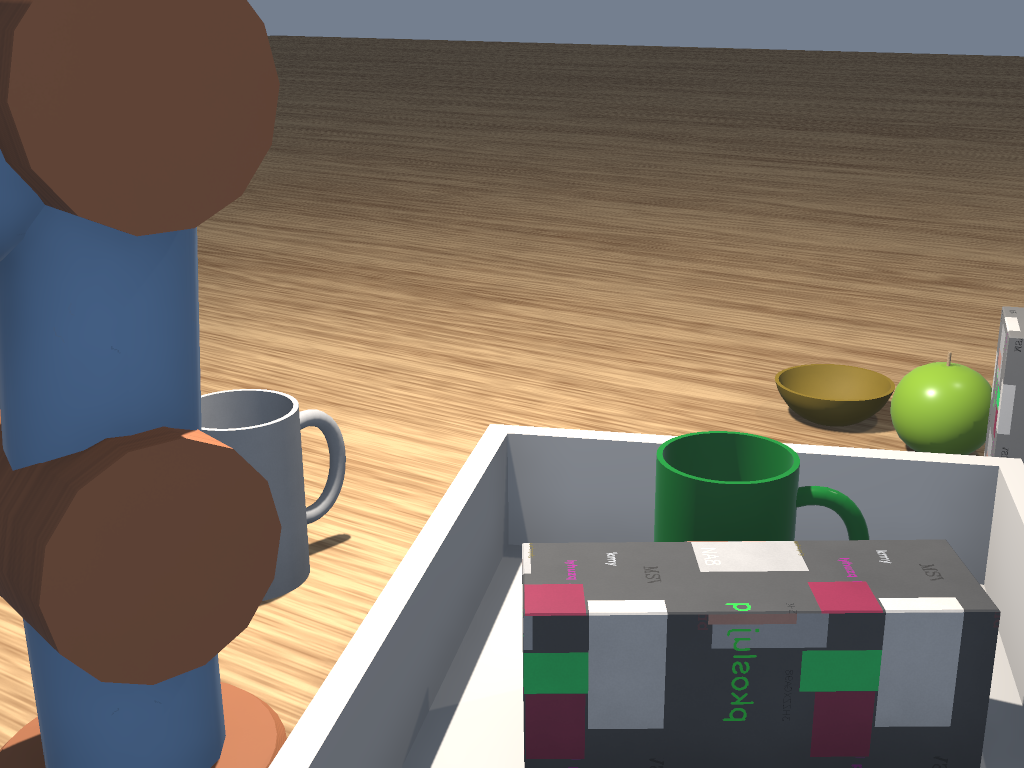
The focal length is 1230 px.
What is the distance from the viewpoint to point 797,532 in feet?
2.32

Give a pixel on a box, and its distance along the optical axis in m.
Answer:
[754, 655], 0.515 m

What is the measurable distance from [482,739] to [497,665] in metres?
0.06

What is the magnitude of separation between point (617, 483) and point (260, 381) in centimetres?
44.0

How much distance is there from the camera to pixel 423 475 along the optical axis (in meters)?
0.86

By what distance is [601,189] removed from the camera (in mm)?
1947

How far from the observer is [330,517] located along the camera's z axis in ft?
2.60

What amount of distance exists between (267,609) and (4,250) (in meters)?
0.33

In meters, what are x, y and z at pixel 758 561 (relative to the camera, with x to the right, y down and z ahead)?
(0.110, 0.079, 0.552)

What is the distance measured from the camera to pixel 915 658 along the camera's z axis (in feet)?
1.69

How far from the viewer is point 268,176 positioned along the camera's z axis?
210.0 cm

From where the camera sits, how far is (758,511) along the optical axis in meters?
0.59

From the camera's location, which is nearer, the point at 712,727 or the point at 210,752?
the point at 210,752

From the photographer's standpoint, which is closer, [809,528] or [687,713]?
[687,713]

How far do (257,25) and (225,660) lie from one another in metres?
0.35

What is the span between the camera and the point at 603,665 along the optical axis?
0.52 meters

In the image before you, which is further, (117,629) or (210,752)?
(210,752)

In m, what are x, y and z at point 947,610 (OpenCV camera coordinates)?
(0.180, 0.094, 0.509)
